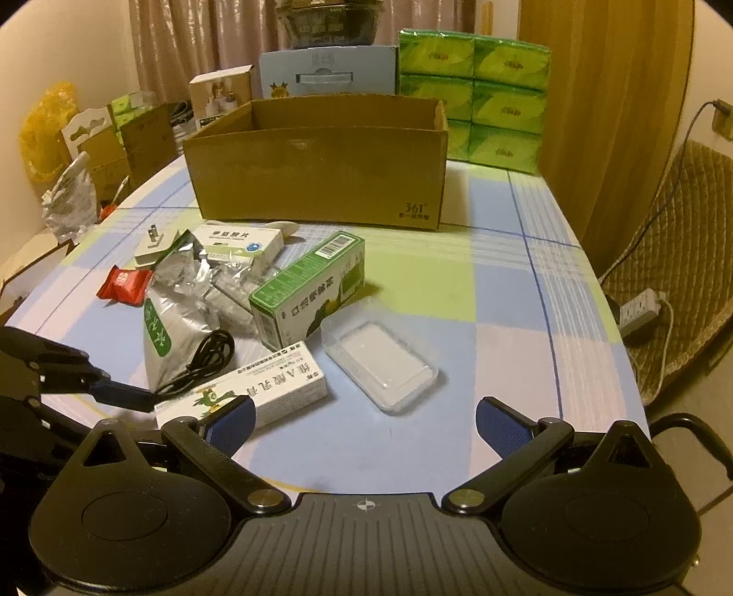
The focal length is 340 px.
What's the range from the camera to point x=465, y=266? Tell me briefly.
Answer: The distance from the camera to point x=465, y=266 is 14.5 in.
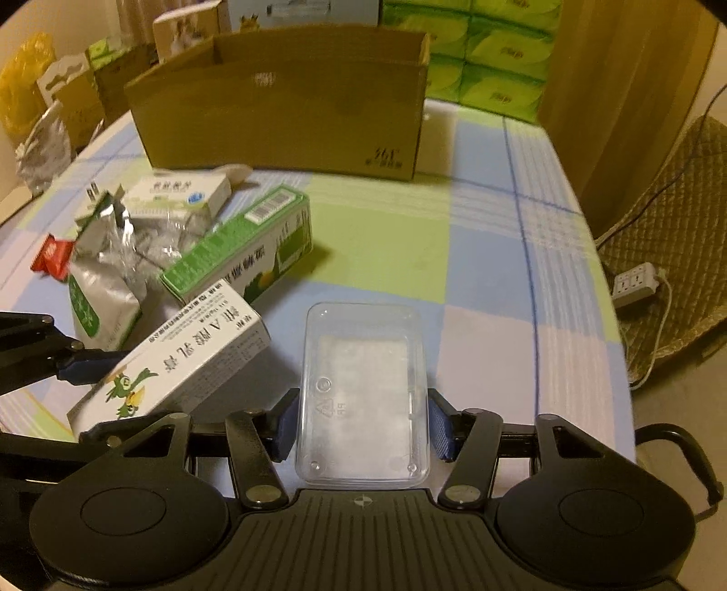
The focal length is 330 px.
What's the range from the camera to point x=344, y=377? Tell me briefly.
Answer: The distance from the camera to point x=344, y=377 is 5.3 in.
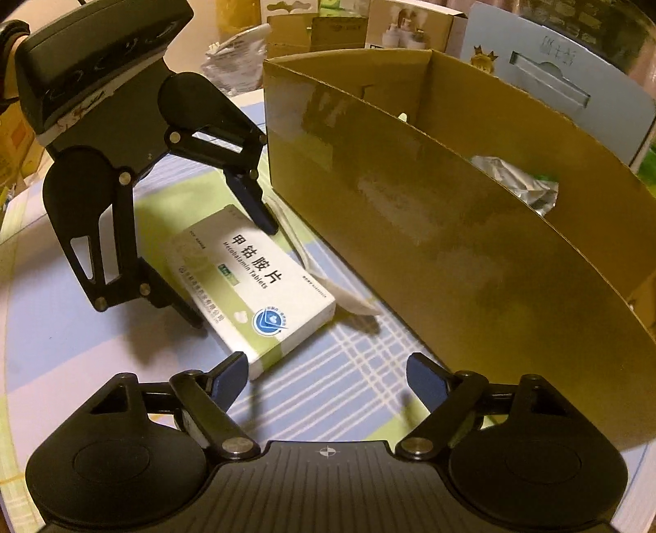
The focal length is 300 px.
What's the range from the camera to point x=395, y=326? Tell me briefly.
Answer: The distance from the camera to point x=395, y=326 is 8.4 in.
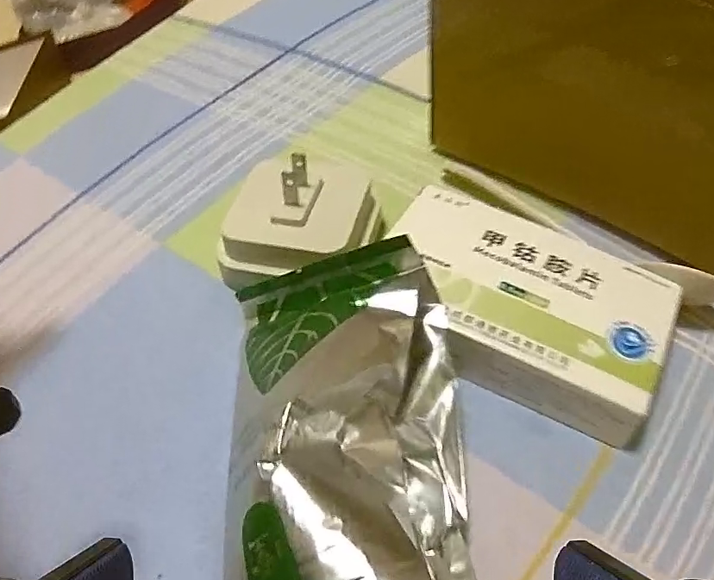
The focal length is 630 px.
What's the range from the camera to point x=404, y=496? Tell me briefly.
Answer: The distance from the camera to point x=404, y=496 is 7.5 in.
